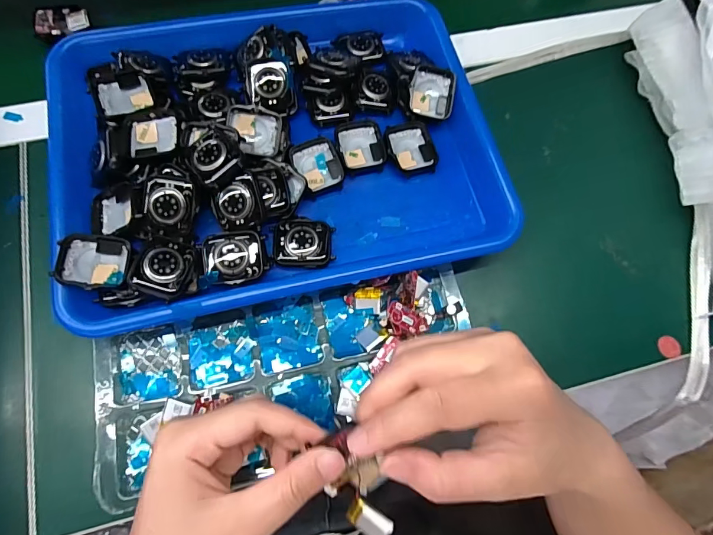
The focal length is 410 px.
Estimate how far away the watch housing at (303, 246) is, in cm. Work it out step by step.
Opposite edges: (272, 244), (332, 244)
Actual size ≈ 4.3 cm
Size in pixels = 332 − 272 = 60 px
Distance from the camera = focal length × actual size ÷ size in pixels = 410 × 4.3 ÷ 60 = 29.4 cm
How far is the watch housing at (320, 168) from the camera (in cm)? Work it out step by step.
Opposite edges: (306, 141), (327, 190)
Actual size ≈ 4.2 cm
Size in pixels = √((327 − 306)² + (190 − 141)²) = 53 px
Distance from the camera = focal length × actual size ÷ size in pixels = 410 × 4.2 ÷ 53 = 32.5 cm
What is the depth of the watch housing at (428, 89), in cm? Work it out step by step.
Opposite edges: (431, 66), (431, 119)
Actual size ≈ 4.3 cm
Size in pixels = 119 − 66 = 53 px
Distance from the camera = focal length × actual size ÷ size in pixels = 410 × 4.3 ÷ 53 = 33.3 cm
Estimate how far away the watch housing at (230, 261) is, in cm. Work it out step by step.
Opposite edges: (202, 258), (267, 258)
Actual size ≈ 4.5 cm
Size in pixels = 267 − 202 = 65 px
Distance from the camera = focal length × actual size ÷ size in pixels = 410 × 4.5 ÷ 65 = 28.4 cm
